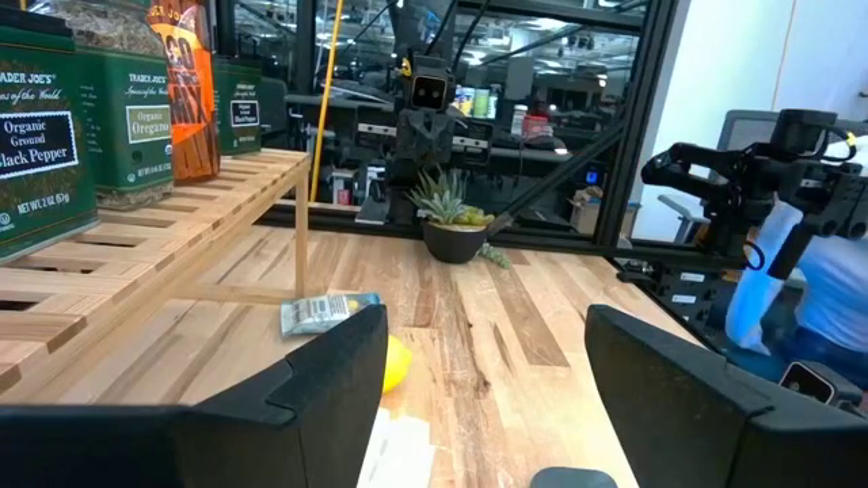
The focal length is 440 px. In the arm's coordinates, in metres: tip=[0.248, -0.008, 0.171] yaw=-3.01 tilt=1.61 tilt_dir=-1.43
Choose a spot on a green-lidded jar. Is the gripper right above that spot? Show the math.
Green-lidded jar: at (46, 183)
Spot straight below the gripper: below the picture
Error right in the picture ≈ -0.163 m
Error up in the picture ≈ 0.068 m
Picture right, in the arm's axes = (cos(yaw), sin(yaw)) = (cos(-3.01), sin(-3.01)) = (-0.991, -0.131)
Picture up, in the arm's axes = (-sin(yaw), cos(yaw)) = (0.131, -0.991)
Move = error right × picture right + error up × picture up = -0.163 × (-0.991, -0.131) + 0.068 × (0.131, -0.991) = (0.170, -0.046) m
Goal = tip + move = (0.248, -0.008) + (0.170, -0.046) = (0.418, -0.054) m
Length of the move = √(0.170² + (-0.046)²) = 0.176 m
Lined up (within 0.02 m)? 0.176 ≥ 0.02, so no
